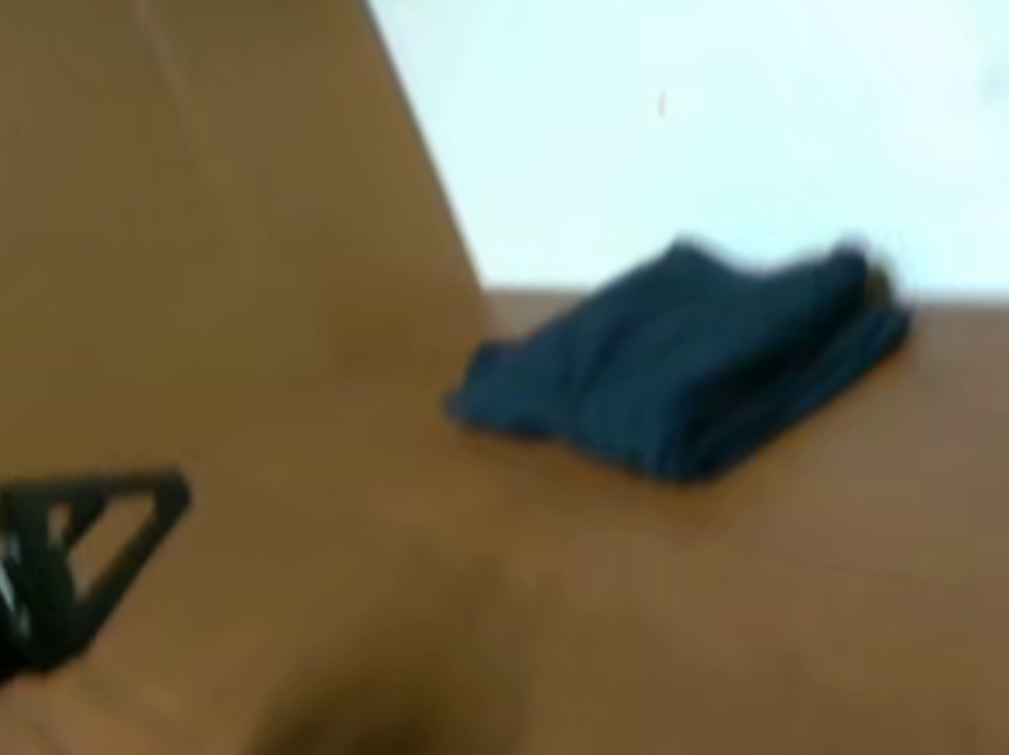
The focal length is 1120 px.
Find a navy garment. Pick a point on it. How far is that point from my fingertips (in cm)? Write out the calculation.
Where the fingertips would meet: pixel (522, 699), depth ≈ 9.5 cm
Navy garment: pixel (708, 348), depth ≈ 72.6 cm
Ahead = object depth - fingertip depth = 72.6 - 9.5 = 63.1 cm
Right of the fingertips ≈ 12.0 cm
Down from the fingertips ≈ 0.3 cm
Straight-line distance = sqrt(ahead^2 + right^2 + down^2) = sqrt(63.1^2 + 12.0^2 + 0.3^2) = 64.2 cm
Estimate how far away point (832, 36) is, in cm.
72.0
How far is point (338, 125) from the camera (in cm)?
109.5
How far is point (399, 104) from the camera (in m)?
1.125
